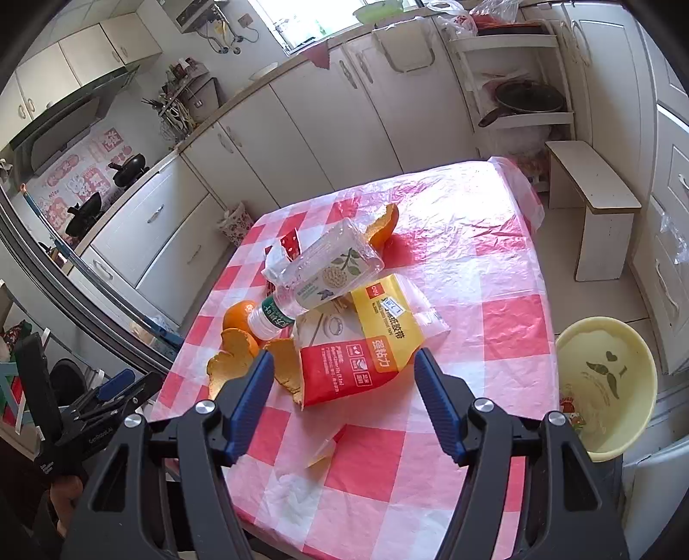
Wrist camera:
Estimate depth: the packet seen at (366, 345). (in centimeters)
21.0 cm
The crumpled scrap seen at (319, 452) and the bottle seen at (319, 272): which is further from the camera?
the bottle
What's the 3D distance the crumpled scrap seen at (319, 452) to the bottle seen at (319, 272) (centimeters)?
16.1 cm
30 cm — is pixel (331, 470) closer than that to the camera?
yes
